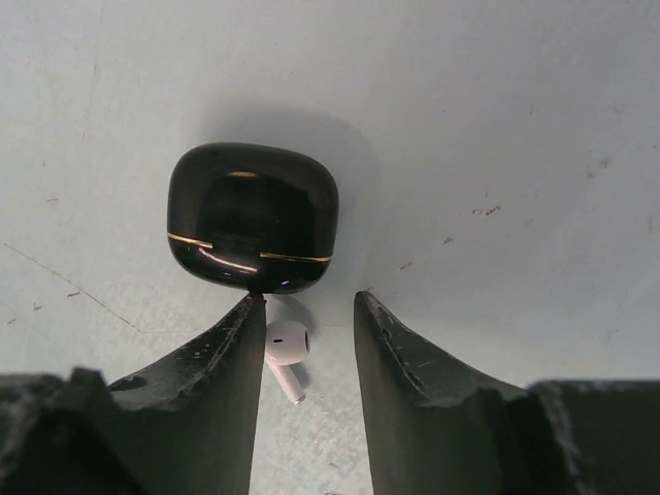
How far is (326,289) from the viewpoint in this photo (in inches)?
6.01

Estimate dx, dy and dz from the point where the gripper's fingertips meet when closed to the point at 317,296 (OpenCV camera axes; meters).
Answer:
(0.003, -0.001, 0.005)

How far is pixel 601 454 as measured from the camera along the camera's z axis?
32 mm

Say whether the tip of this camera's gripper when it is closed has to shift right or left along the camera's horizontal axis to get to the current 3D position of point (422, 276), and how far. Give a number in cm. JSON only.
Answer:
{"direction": "right", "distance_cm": 3.8}

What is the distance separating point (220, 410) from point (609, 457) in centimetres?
6.3

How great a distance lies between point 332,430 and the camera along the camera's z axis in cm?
16.5

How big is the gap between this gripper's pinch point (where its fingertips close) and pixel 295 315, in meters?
0.011

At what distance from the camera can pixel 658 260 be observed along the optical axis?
135mm

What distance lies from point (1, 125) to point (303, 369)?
0.144 metres

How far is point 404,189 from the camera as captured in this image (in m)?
0.142

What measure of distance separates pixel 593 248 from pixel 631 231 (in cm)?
1.1

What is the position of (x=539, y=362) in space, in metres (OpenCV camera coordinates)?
(0.068, 0.038, 0.147)

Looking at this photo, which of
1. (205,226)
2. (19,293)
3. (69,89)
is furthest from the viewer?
(19,293)

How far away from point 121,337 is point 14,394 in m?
0.150

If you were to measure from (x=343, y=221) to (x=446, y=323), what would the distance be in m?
0.048

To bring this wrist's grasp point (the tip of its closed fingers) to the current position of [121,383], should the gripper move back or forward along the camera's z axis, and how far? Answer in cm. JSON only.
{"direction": "back", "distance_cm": 7.2}

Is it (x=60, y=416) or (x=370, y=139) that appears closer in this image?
(x=60, y=416)

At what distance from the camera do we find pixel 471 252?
0.143m

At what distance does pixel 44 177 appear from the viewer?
16.0 cm

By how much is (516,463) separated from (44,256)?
18.1cm

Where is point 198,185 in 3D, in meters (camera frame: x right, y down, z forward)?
(-0.039, -0.018, 0.130)

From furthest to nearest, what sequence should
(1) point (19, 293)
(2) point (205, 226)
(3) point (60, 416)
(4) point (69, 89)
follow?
(1) point (19, 293)
(4) point (69, 89)
(2) point (205, 226)
(3) point (60, 416)

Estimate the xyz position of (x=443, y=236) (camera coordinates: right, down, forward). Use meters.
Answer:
(0.036, -0.003, 0.143)

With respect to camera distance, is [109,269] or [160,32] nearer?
[160,32]

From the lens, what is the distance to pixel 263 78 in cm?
14.0

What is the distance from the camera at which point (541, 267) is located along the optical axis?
0.141m

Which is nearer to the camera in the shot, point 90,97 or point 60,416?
point 60,416
